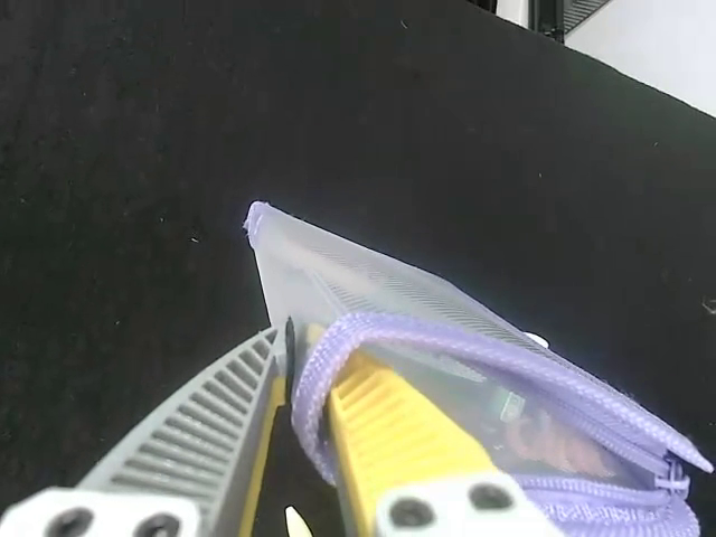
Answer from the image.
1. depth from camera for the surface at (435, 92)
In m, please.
0.352 metres.
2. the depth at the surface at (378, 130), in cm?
33.4 centimetres.
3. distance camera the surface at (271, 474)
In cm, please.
27.2 centimetres.
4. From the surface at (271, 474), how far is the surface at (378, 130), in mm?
218 millimetres.
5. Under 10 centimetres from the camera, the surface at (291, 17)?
No.
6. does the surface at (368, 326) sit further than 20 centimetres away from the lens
No.
